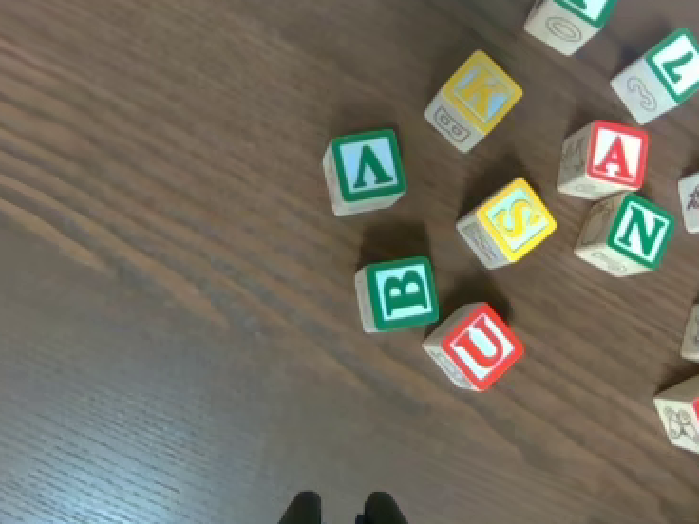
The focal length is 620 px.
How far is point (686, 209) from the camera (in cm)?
33.0
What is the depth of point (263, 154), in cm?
30.4
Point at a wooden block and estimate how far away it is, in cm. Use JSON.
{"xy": [477, 97], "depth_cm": 28.8}
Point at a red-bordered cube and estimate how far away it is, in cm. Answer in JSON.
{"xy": [604, 154], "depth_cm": 29.5}
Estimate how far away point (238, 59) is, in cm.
30.5
